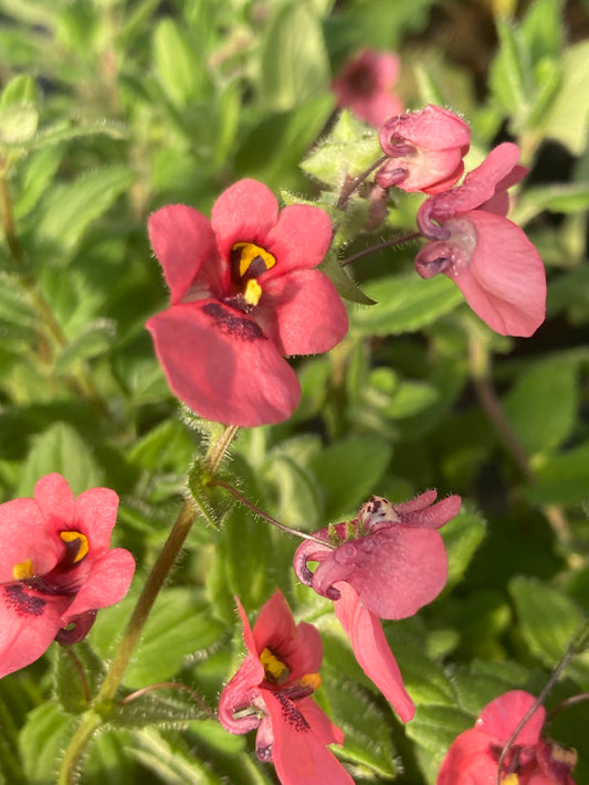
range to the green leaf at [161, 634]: 155 millimeters
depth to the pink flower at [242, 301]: 119 millimeters
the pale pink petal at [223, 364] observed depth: 109 millimeters
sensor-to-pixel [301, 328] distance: 116 millimeters
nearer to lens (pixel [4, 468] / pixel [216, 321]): pixel [216, 321]
